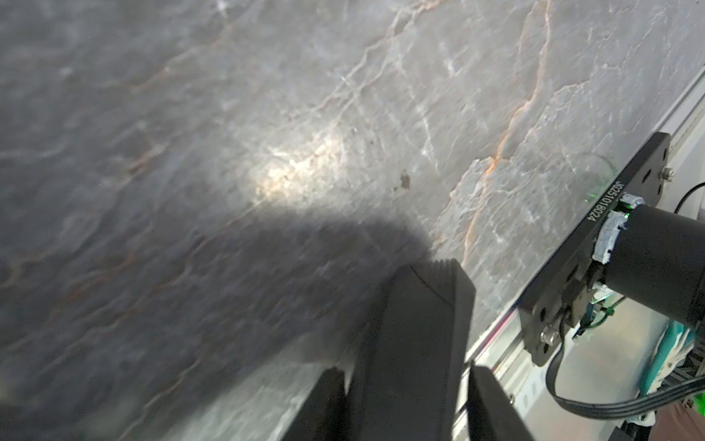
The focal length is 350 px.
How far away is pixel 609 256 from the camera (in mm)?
207

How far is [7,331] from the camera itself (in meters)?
0.076

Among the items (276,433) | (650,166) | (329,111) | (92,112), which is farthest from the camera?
(650,166)

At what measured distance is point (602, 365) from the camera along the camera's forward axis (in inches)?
14.02

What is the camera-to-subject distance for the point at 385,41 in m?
0.094

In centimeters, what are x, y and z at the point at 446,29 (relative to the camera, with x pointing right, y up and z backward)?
(3.0, 5.7, -10.3)

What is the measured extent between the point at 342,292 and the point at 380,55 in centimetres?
7.0

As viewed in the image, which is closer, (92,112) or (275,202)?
(92,112)

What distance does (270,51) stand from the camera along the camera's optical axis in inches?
3.16

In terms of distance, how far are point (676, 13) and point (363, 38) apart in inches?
9.91

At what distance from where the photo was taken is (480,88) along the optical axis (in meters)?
0.120

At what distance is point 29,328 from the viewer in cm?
7.7

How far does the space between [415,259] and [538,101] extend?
0.086 meters

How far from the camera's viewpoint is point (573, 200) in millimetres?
192

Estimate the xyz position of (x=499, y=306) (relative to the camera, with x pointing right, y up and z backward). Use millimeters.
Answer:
(80, -43, -182)

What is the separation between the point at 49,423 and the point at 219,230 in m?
0.049

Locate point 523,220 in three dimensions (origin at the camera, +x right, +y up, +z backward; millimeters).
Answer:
(87, 0, -166)

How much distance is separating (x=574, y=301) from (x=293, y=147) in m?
0.209

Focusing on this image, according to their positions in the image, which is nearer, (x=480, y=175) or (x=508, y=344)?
(x=480, y=175)

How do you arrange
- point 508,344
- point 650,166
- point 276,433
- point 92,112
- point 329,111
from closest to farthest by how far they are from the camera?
point 92,112, point 329,111, point 276,433, point 508,344, point 650,166

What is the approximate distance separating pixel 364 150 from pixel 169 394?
7.7cm

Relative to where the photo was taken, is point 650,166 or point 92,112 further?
point 650,166

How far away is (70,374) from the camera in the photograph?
0.084 meters
